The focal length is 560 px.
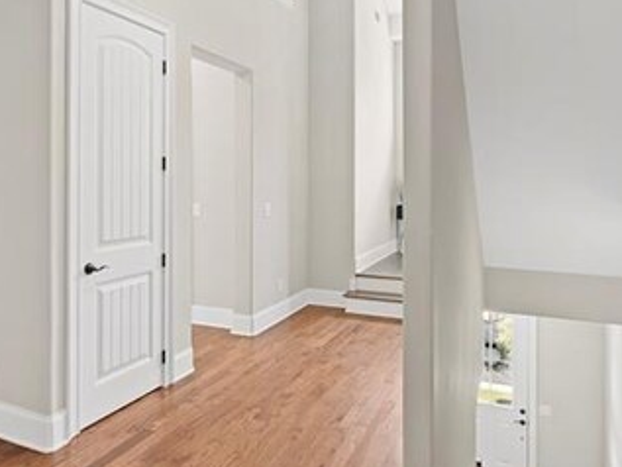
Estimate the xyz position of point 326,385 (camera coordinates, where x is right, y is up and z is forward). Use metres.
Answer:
(0.09, -1.00, 3.83)

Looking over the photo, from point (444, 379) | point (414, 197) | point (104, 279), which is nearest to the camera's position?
point (414, 197)

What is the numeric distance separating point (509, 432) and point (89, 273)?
6.11 meters

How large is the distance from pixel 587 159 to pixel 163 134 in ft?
8.88

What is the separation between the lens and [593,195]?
3911 millimetres

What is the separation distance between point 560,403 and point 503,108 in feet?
16.4

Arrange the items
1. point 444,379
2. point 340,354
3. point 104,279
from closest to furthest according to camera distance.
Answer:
point 444,379 → point 104,279 → point 340,354

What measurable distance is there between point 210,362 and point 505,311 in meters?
2.56

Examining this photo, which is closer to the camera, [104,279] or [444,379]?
[444,379]

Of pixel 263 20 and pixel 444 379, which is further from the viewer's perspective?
pixel 263 20

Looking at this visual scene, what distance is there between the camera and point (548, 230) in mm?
4430

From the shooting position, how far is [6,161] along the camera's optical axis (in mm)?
2843

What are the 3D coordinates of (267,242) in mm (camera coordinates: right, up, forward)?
(-419, -71, 5256)

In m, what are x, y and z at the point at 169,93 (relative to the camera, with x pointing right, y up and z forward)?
(-0.93, 0.93, 3.56)

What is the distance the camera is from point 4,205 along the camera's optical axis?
2.87 metres

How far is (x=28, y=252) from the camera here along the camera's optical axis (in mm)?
2810

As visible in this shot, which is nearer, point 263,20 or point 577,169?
point 577,169

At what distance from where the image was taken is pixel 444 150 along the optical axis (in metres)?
2.45

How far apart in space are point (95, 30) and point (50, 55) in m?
0.35

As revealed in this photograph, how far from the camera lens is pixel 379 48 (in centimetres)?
747

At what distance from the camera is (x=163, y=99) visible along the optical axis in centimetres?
352

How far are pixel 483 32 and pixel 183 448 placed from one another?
105 inches

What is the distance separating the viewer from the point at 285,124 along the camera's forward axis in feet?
18.1
